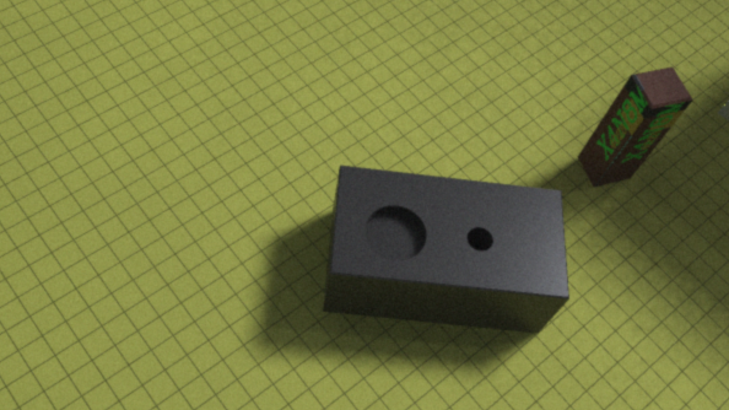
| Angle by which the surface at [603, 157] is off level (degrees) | 90° |
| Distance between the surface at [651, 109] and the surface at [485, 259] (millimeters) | 75 millimeters |
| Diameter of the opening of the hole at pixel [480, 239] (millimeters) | 8 millimeters |
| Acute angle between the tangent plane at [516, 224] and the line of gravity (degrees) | 90° |
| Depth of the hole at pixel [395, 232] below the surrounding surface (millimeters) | 5 millimeters |
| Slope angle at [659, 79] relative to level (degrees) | 0° |
